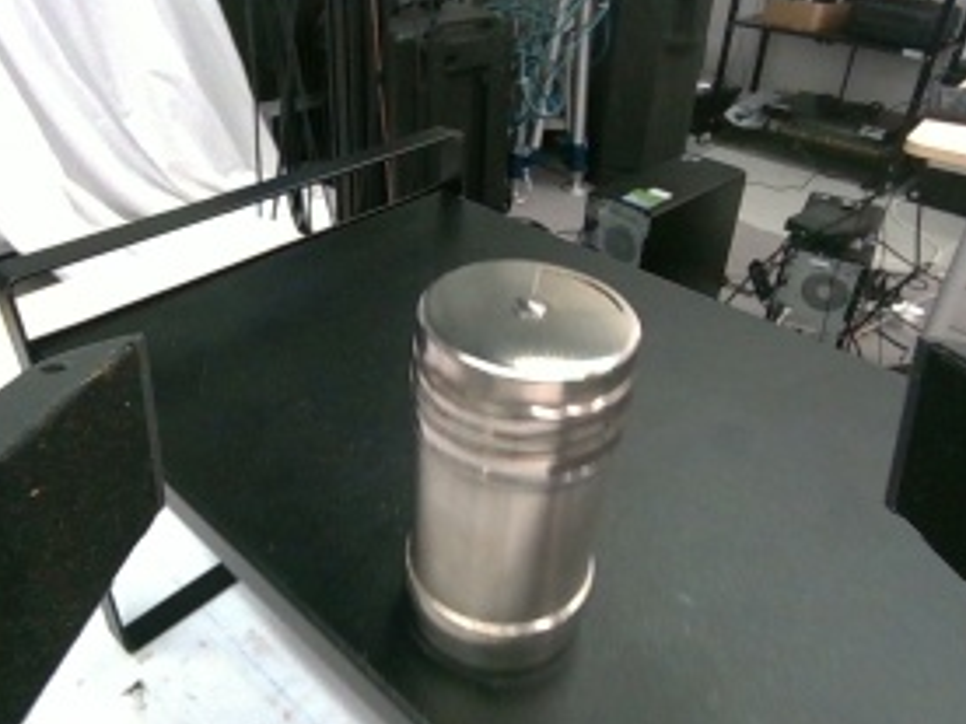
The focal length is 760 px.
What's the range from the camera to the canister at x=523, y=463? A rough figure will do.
0.13 m
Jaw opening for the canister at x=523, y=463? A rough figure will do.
0.03 m
